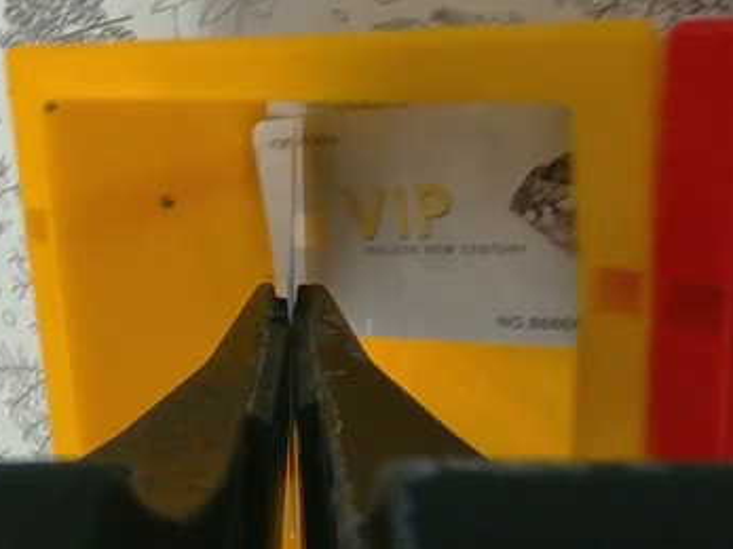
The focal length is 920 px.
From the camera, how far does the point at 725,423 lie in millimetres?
120

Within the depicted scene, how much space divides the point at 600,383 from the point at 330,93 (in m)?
0.056

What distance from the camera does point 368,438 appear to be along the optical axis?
8.6 centimetres

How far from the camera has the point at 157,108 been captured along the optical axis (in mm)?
187

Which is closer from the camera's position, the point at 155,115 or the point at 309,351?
the point at 309,351

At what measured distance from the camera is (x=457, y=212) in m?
0.200

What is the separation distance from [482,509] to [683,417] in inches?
3.78

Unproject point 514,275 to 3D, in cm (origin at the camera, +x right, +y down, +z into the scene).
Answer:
(3.1, 0.0, 19.8)

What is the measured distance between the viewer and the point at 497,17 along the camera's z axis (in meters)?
0.199

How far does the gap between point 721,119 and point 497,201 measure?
8.7 centimetres

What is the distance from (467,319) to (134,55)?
0.095m

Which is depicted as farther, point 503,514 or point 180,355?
point 180,355

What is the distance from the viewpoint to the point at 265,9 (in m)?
0.228

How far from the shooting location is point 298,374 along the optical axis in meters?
0.106

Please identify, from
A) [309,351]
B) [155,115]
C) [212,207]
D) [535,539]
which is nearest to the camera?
[535,539]

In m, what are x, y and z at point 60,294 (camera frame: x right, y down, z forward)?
(-0.060, 0.004, 0.176)

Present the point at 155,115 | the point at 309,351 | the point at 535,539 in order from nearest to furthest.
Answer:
the point at 535,539, the point at 309,351, the point at 155,115

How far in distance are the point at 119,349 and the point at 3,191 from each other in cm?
13.5

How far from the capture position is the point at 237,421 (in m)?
0.090

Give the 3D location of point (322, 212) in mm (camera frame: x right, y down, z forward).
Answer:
(-11, -15, 214)

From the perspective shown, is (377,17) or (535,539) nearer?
(535,539)

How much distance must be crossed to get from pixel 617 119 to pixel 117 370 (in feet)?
0.393

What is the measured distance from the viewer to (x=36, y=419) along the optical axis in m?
0.321
